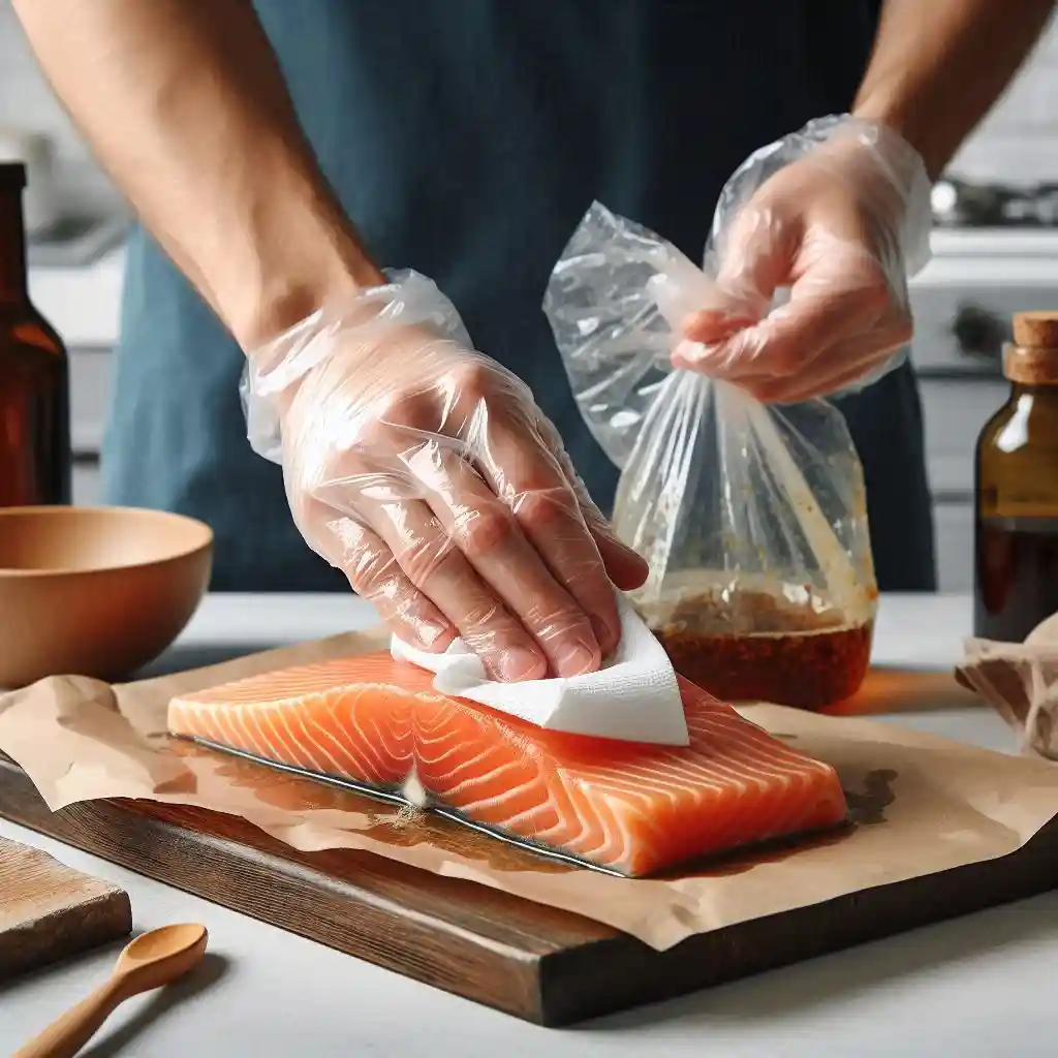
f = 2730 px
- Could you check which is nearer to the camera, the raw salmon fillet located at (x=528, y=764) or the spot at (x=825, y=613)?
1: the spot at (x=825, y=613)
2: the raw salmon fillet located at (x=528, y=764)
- 2
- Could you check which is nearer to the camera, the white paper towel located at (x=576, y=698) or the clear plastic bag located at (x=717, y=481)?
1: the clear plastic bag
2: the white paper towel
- 2
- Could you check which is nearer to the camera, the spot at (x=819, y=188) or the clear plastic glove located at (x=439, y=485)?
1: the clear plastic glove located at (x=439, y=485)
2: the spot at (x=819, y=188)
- 1
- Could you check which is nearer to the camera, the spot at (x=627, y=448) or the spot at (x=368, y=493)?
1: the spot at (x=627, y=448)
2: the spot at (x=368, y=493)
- 2
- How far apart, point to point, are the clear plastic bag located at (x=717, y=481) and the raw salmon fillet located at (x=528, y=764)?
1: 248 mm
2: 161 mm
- 1
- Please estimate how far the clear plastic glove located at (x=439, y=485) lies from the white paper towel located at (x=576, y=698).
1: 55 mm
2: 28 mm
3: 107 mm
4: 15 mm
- 3
